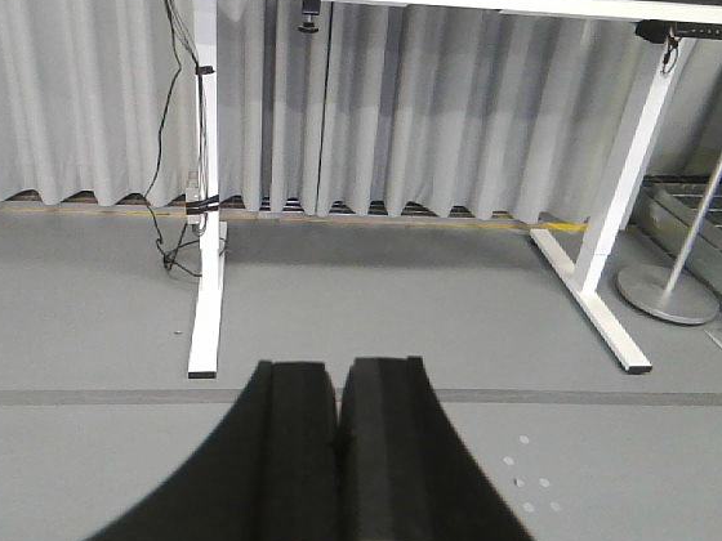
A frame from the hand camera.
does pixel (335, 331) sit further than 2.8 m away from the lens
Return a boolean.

false

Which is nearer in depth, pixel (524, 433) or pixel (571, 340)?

pixel (524, 433)

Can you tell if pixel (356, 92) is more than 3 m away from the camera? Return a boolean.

false

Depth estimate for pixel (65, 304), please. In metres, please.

1.58

